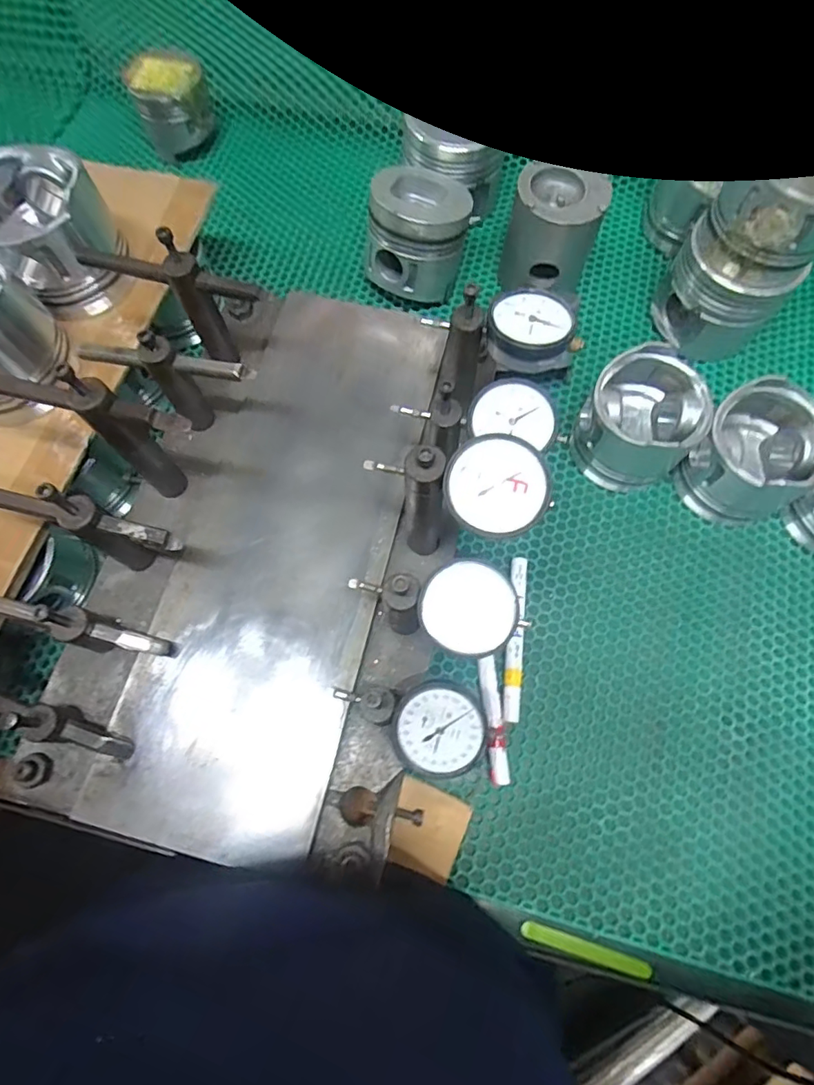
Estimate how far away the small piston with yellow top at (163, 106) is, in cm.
66.6
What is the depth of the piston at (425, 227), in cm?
59.2
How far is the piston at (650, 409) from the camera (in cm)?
51.5
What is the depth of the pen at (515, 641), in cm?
48.5
